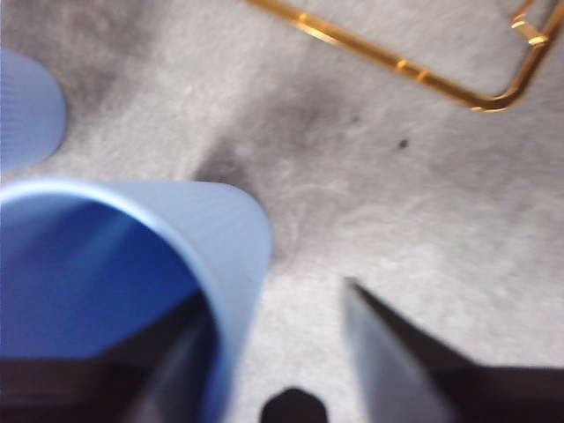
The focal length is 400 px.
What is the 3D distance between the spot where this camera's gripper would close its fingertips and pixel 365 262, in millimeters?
67

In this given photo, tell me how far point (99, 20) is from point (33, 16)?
37 mm

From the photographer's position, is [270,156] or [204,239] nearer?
[204,239]

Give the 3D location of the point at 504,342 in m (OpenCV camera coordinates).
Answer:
(0.099, 0.061, 0.184)

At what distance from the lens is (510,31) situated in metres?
0.162

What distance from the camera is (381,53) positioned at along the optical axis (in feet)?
0.564

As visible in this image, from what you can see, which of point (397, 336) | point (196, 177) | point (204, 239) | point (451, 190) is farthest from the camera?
point (196, 177)

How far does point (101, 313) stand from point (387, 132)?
0.138 metres

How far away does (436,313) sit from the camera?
188 mm

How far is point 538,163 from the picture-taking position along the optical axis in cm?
16.9

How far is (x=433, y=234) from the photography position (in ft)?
0.596

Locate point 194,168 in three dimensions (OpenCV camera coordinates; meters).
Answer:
(-0.047, -0.021, 0.197)

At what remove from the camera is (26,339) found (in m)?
0.120

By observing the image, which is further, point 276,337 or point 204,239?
point 276,337

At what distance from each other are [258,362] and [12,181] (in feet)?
0.545

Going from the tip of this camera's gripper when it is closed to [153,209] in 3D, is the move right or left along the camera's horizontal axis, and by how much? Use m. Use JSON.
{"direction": "left", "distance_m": 0.037}

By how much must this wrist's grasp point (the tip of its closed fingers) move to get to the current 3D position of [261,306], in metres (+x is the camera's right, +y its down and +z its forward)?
(-0.014, 0.023, 0.070)

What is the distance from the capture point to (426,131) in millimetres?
175

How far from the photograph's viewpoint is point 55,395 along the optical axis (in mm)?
53

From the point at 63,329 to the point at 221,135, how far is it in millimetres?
105

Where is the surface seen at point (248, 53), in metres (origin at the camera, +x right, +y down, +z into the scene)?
(-0.018, -0.072, 0.183)

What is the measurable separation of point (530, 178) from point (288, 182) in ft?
0.344

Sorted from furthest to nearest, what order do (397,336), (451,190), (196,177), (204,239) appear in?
1. (196,177)
2. (451,190)
3. (204,239)
4. (397,336)

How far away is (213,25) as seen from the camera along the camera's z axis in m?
0.184

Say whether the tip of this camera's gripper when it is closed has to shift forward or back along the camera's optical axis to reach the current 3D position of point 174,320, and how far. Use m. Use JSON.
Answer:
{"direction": "back", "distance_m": 0.037}

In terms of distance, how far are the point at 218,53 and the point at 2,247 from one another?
0.121 m

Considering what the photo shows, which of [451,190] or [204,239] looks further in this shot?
[451,190]
